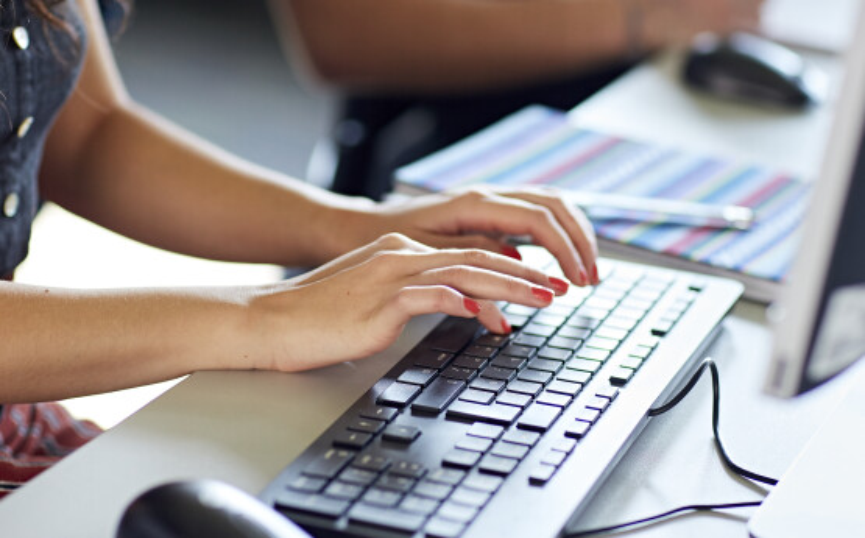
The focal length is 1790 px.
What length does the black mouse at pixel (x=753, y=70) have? 11.0 centimetres.
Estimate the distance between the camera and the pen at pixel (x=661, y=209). 111.4 centimetres.
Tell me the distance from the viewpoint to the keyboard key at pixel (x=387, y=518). 77.9 centimetres.
